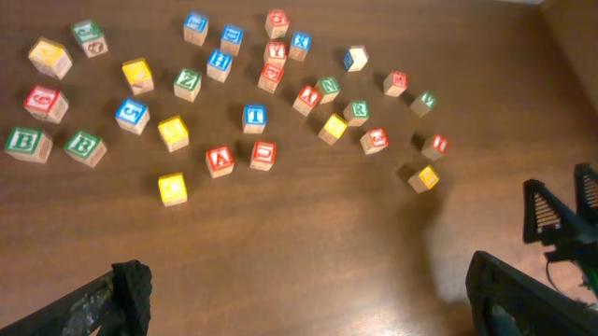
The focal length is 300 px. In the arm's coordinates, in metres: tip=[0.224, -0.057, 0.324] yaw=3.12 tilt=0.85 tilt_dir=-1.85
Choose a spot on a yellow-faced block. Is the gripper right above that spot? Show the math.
Yellow-faced block: pixel (171, 182)
Going straight down, the gripper lands at: (224, 279)
Offset right in the picture: about -0.081 m
Offset up in the picture: about 0.117 m
Picture right, in the arm's axes = (cos(yaw), sin(yaw)) = (cos(3.12), sin(3.12)) = (-1.000, 0.022)
Picture up, in the arm's axes = (-sin(yaw), cos(yaw)) = (-0.022, -1.000)
Move = offset right * picture right + offset up * picture up = -0.081 * (-1.000, 0.022) + 0.117 * (-0.022, -1.000) = (0.078, -0.119) m
New position = tip + move = (0.224, -0.057) + (0.078, -0.119) = (0.302, -0.176) m
Length of the move = sqrt(0.078^2 + (-0.119)^2) = 0.142 m
Lined up (within 0.02 m)? 0.142 >= 0.02, so no
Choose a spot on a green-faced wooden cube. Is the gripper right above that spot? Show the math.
Green-faced wooden cube: pixel (188, 82)
Going straight down, the gripper lands at: (224, 279)
Offset right in the picture: about -0.080 m
Offset up in the picture: about 0.269 m
Picture right, in the arm's axes = (cos(yaw), sin(yaw)) = (cos(3.12), sin(3.12)) = (-1.000, 0.022)
Picture up, in the arm's axes = (-sin(yaw), cos(yaw)) = (-0.022, -1.000)
Move = offset right * picture right + offset up * picture up = -0.080 * (-1.000, 0.022) + 0.269 * (-0.022, -1.000) = (0.074, -0.271) m
New position = tip + move = (0.224, -0.057) + (0.074, -0.271) = (0.298, -0.328) m
Length of the move = sqrt(0.074^2 + (-0.271)^2) = 0.281 m
Lined up (within 0.02 m)? 0.281 >= 0.02, so no
